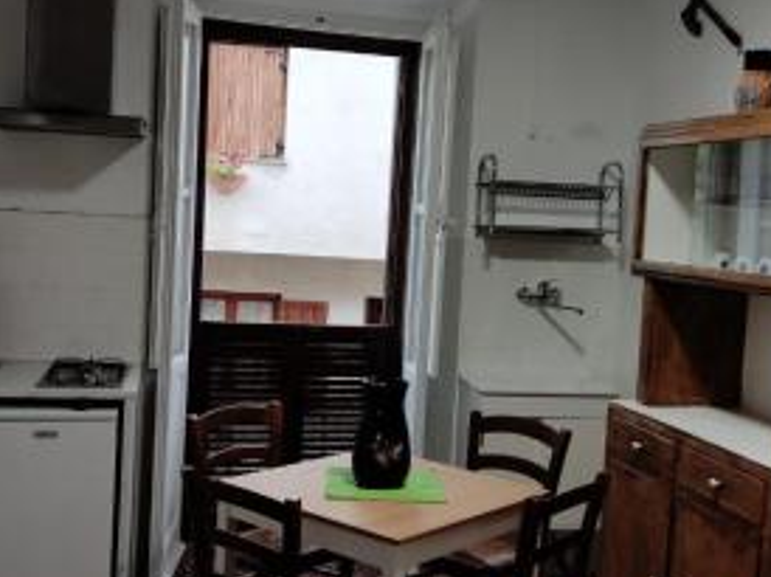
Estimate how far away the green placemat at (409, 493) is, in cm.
273.0
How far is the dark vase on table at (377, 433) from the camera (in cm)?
274.8
